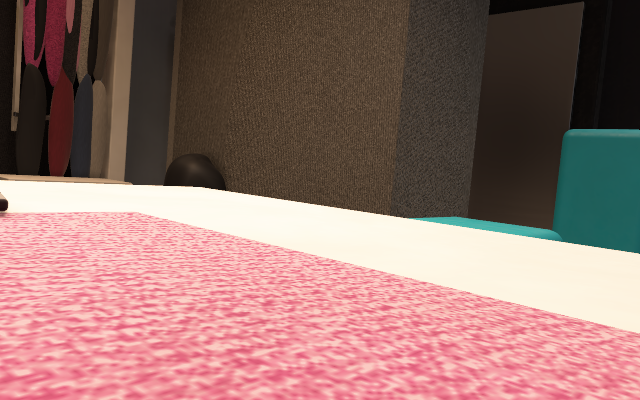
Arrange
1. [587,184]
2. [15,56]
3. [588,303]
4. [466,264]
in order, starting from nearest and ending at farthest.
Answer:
[588,303]
[466,264]
[587,184]
[15,56]

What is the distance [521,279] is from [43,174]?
280.5cm

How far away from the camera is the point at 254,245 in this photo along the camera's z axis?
0.415 metres

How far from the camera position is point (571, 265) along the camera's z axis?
0.508 meters

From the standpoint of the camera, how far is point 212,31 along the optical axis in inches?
110.38

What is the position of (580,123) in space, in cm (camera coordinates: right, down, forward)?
(175.1, -51.4, 335.1)

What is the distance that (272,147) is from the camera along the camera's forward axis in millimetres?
2471

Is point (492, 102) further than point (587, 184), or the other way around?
point (492, 102)

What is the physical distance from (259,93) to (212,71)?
43.4cm

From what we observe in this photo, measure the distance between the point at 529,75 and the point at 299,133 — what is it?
205.8cm

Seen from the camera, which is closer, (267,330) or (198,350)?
(198,350)

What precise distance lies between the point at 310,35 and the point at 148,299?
7.302ft

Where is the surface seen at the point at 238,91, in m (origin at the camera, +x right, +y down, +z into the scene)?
(-0.433, -0.576, 2.648)

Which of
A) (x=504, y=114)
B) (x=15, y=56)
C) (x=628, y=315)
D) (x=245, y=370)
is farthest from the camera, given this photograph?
(x=504, y=114)

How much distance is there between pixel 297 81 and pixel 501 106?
1948mm

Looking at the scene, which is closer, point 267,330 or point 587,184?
point 267,330

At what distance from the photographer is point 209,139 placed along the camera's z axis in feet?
9.229

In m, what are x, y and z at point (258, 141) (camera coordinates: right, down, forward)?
(-0.313, -0.298, 2.540)

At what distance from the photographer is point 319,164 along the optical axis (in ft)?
7.430

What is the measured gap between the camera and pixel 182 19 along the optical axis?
9.848 ft

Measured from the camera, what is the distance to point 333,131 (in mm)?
2212

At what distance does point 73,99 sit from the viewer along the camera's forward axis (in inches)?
101.31

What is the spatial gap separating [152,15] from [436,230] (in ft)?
9.667
